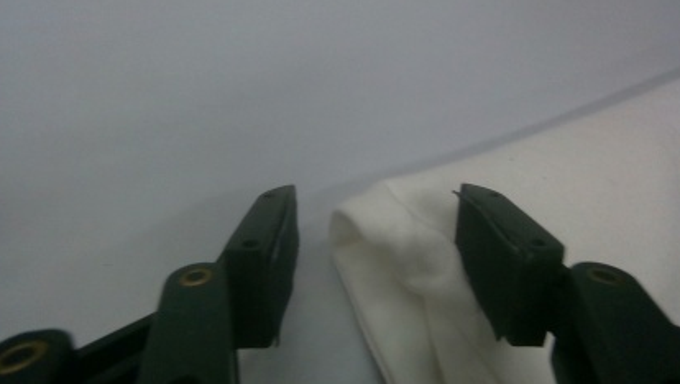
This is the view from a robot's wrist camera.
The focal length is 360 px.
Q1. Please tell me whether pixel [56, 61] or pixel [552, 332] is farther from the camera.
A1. pixel [56, 61]

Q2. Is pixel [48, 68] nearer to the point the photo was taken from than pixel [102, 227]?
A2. no

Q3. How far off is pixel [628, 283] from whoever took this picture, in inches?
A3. about 2.6 inches

